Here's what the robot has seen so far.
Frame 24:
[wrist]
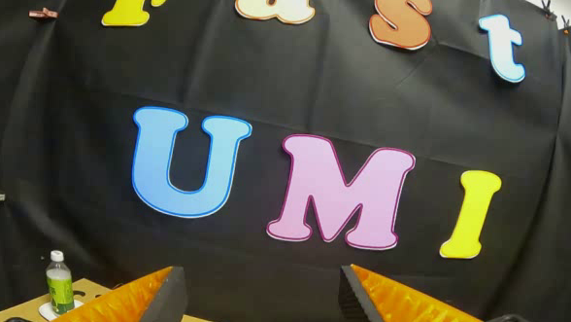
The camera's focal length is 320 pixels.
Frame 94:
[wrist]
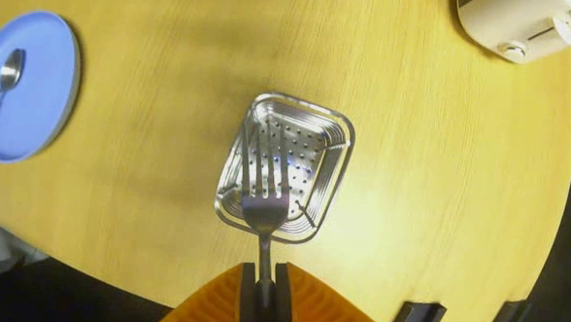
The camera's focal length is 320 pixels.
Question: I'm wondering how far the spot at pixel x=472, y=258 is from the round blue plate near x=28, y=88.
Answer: around 582 millimeters

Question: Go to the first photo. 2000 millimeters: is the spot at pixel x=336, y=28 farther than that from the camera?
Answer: no

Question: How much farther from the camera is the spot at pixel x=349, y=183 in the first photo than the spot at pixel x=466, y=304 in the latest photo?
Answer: 528 millimeters

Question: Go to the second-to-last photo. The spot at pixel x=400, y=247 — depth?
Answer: around 836 millimeters

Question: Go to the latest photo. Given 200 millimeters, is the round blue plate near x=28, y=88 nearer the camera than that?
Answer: no

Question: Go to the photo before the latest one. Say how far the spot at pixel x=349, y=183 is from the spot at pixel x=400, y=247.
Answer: around 267 millimeters

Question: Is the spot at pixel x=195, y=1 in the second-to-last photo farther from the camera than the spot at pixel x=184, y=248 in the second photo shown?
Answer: yes

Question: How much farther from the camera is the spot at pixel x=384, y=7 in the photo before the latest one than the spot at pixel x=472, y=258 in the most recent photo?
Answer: 559 millimeters

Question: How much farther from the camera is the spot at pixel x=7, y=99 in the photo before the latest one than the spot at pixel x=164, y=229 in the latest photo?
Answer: 457 millimeters

